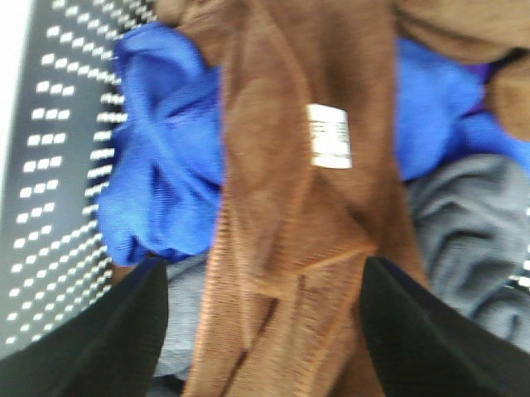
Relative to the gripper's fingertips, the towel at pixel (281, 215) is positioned 1 cm right, 1 cm up and 3 cm forward.
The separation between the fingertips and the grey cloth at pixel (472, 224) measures 16 cm.
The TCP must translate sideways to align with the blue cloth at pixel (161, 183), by 5 cm left.
